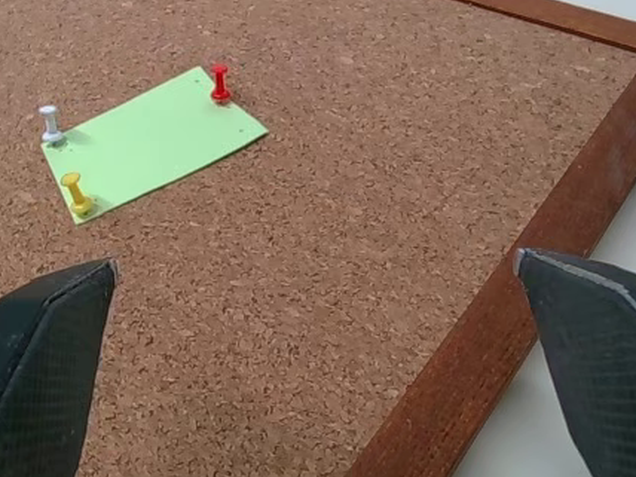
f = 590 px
camera to the point at x=379, y=192 distance pls
(in meters)
0.192 m
Tell me: the point at x=378, y=137 or the point at x=627, y=306, which is nearer the camera?
The point at x=627, y=306
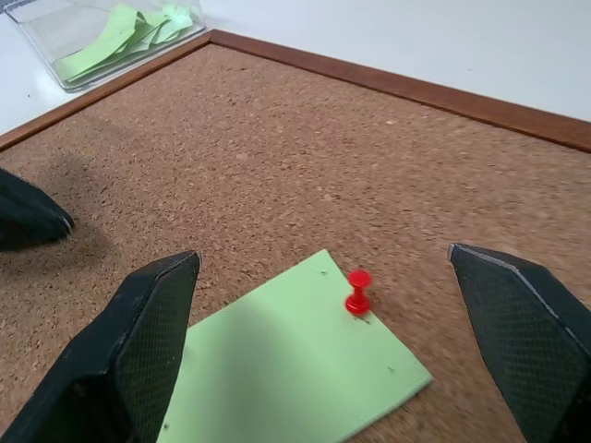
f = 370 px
camera to the point at x=244, y=41 distance pls
(in meters)
0.273 m
Tell me: the point at x=85, y=170 or the point at x=396, y=143, which is nearer the camera?
The point at x=396, y=143
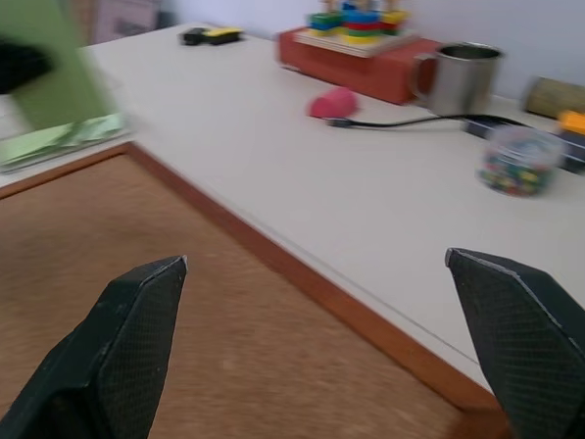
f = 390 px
camera to the point at x=24, y=395 distance pls
(in meters)
0.054 m
Tell me: the point at x=287, y=225 or the point at x=444, y=431, which is nearer the camera?
The point at x=444, y=431
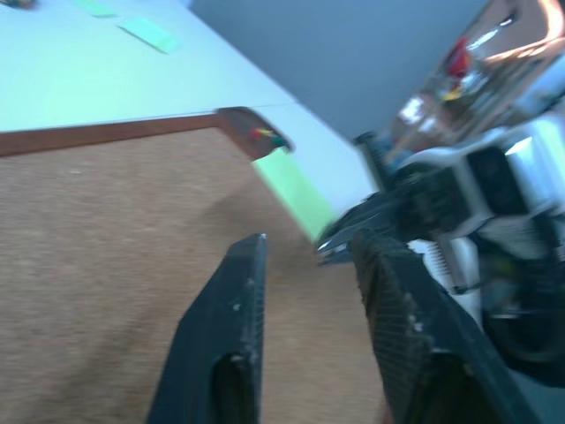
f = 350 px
camera to the point at x=248, y=322 distance pls
(in meters)
0.061 m
Tell me: the point at x=159, y=167 or the point at x=410, y=192, which is nearer the camera?
The point at x=410, y=192
